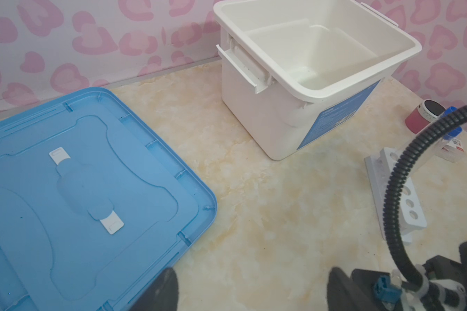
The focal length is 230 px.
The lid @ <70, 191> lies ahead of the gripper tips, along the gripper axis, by 207 mm.
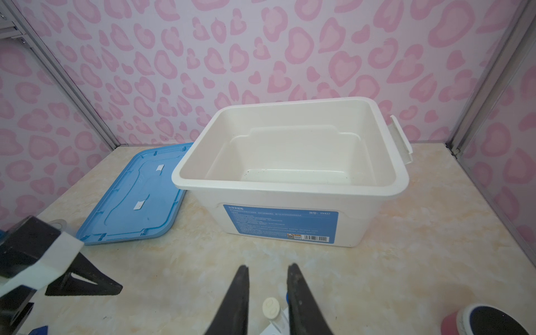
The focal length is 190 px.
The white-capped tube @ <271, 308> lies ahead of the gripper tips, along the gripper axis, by 29 mm.
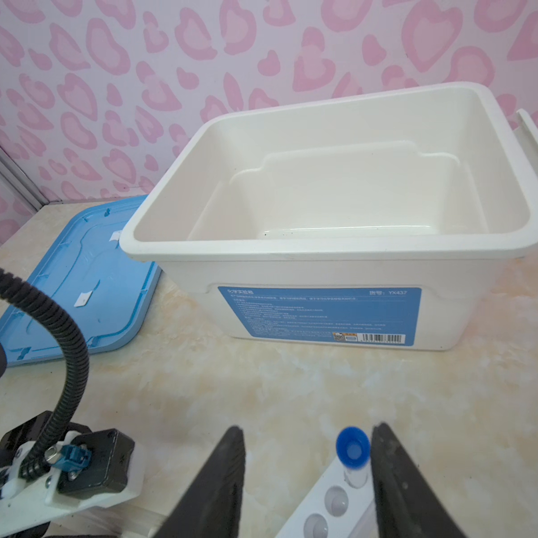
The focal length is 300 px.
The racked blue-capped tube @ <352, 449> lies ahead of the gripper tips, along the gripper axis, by 28 mm.
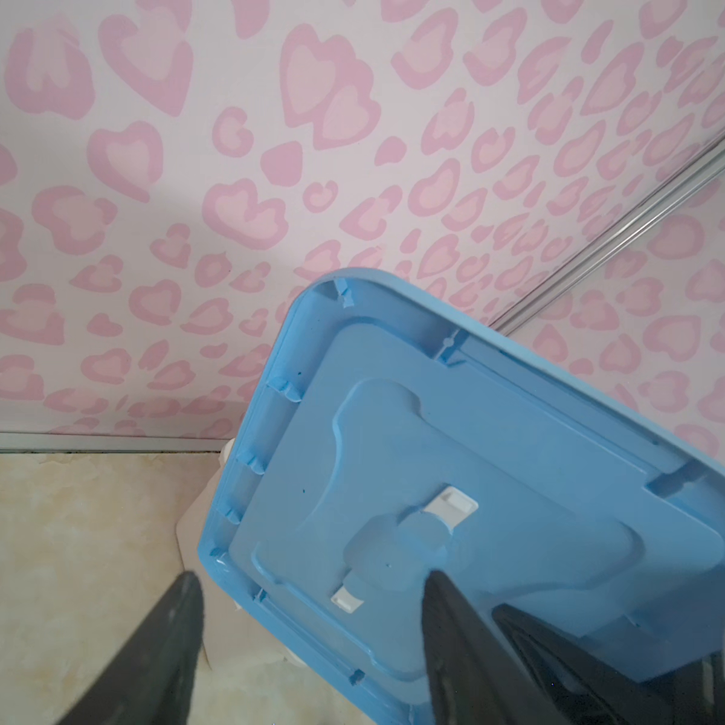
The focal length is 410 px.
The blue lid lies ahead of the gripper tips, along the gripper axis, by 88 mm.
